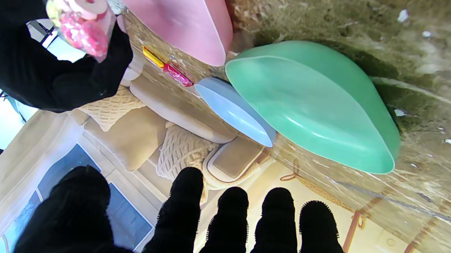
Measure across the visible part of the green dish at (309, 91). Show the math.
Actual size ≈ 11.5 cm
Opposite edges: (246, 50), (398, 151)
Size in the image = √((398 − 246)² + (151 − 50)²) = 182 px
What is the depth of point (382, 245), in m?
0.485
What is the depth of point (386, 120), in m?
0.136
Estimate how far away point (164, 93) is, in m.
0.760
